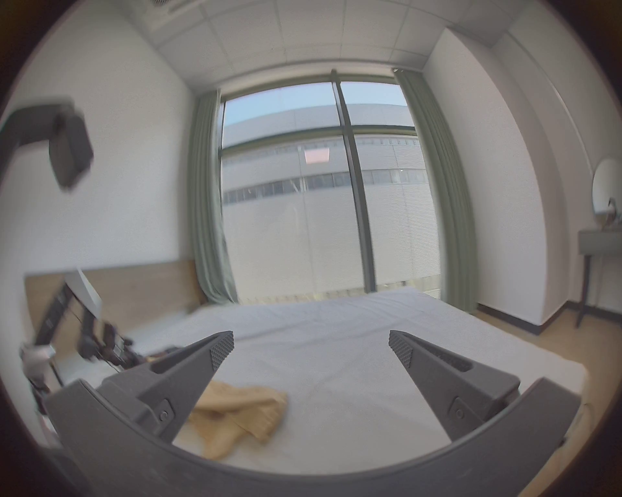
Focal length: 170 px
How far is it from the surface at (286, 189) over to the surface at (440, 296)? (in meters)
approximately 1.823 m
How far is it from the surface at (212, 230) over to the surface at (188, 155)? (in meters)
approximately 0.963 m
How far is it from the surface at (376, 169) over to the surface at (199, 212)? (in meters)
approximately 1.763 m
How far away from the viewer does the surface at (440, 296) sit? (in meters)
approximately 1.304 m
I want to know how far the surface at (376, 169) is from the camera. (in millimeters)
approximately 1480 mm
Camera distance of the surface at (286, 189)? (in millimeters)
approximately 1609 mm
